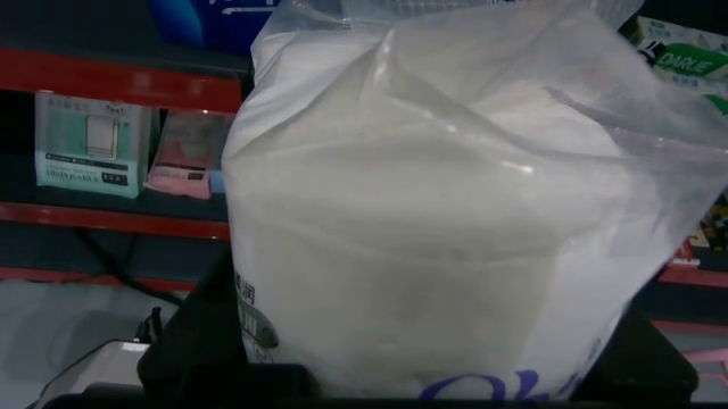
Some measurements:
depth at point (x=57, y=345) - 1003 millimetres
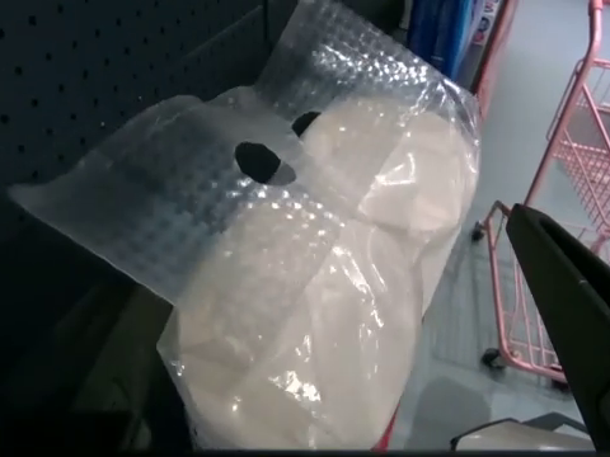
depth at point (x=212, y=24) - 471 millimetres
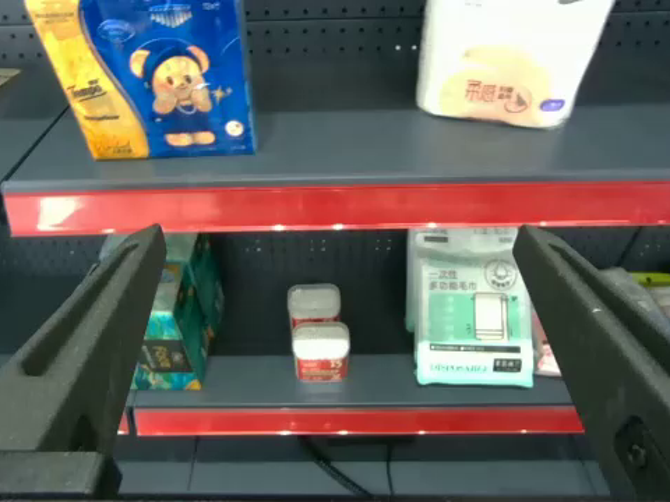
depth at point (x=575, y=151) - 437 millimetres
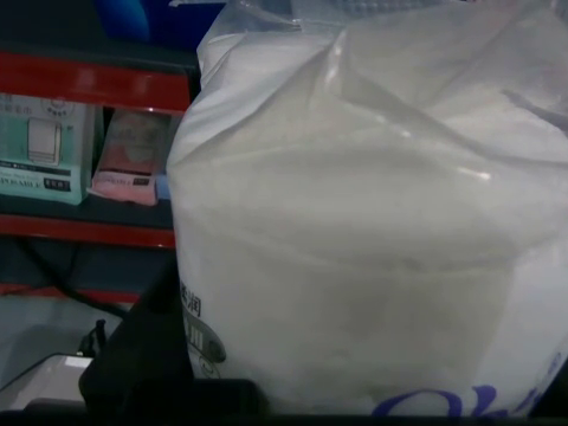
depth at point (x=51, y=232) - 757 millimetres
